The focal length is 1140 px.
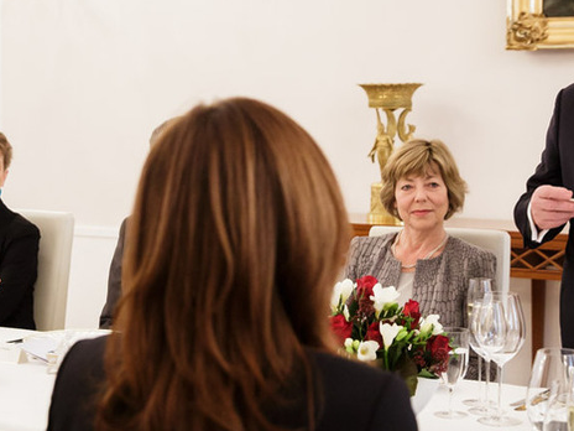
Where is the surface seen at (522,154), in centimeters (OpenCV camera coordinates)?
(101, -26, 493)

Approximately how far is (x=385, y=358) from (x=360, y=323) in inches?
3.2

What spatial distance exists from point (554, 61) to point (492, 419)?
2.72 m

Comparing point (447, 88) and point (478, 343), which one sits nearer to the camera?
point (478, 343)

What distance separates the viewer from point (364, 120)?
206 inches

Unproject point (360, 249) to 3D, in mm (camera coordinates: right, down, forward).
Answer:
(234, 108, 3644)

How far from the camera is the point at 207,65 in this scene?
556 cm

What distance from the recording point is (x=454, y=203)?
3.59 metres

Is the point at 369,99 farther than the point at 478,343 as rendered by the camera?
Yes

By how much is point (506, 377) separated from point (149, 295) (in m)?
3.82

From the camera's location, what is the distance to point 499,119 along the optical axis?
4.97 metres

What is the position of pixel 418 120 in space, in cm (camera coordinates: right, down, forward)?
(59, -42, 511)

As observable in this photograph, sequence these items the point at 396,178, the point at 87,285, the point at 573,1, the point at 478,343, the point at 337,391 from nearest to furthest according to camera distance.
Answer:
the point at 337,391, the point at 478,343, the point at 396,178, the point at 573,1, the point at 87,285

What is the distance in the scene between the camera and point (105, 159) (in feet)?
19.1

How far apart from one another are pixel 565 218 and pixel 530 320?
178cm

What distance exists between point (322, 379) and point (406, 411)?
0.10 meters

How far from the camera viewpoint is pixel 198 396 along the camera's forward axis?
1268 millimetres

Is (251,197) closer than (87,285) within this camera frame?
Yes

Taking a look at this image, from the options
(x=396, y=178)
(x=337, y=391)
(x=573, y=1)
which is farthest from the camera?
(x=573, y=1)

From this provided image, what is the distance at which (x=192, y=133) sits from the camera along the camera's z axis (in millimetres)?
1316

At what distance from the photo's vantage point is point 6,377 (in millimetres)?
2792

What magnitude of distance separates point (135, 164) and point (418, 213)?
2.57 meters

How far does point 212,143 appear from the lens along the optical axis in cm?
130
